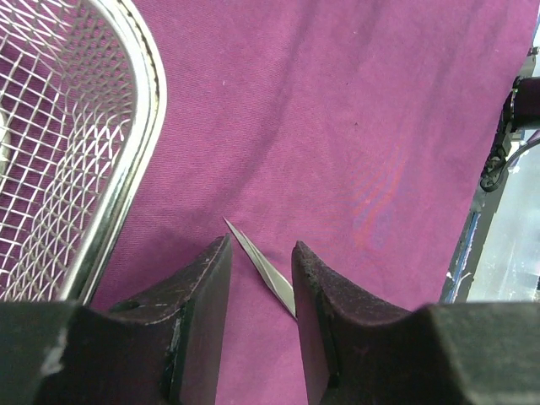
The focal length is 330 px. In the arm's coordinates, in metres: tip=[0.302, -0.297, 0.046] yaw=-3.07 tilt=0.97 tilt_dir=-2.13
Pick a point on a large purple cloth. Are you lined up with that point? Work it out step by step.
Large purple cloth: pixel (331, 124)
Going straight down, the gripper lands at: (226, 236)
Offset right in the picture ≈ 0.079 m
Offset up in the picture ≈ 0.061 m
Picture right, in the arm's axes = (cos(yaw), sin(yaw)) = (cos(-3.07), sin(-3.07)) = (-0.997, -0.072)
Picture up, in the arm's axes = (-sin(yaw), cos(yaw)) = (0.072, -0.997)
Move = offset right * picture right + offset up * picture up = 0.079 * (-0.997, -0.072) + 0.061 * (0.072, -0.997) = (-0.074, -0.067) m
Goal = tip + move = (0.302, -0.297) + (-0.074, -0.067) = (0.228, -0.364) m
Length of the move = sqrt((-0.074)^2 + (-0.067)^2) = 0.100 m
Lined up (within 0.02 m)? 0.100 >= 0.02, so no
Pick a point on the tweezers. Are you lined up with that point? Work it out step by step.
Tweezers: pixel (278, 284)
Going straight down, the gripper lands at: (226, 236)
Offset right in the picture ≈ 0.036 m
Offset up in the picture ≈ -0.035 m
Picture right, in the arm's axes = (cos(yaw), sin(yaw)) = (cos(-3.07), sin(-3.07)) = (-0.997, -0.072)
Picture up, in the arm's axes = (-sin(yaw), cos(yaw)) = (0.072, -0.997)
Move = offset right * picture right + offset up * picture up = 0.036 * (-0.997, -0.072) + (-0.035) * (0.072, -0.997) = (-0.038, 0.032) m
Goal = tip + move = (0.302, -0.297) + (-0.038, 0.032) = (0.264, -0.265) m
Length of the move = sqrt((-0.038)^2 + 0.032^2) = 0.050 m
Lined up (within 0.02 m)? 0.050 >= 0.02, so no
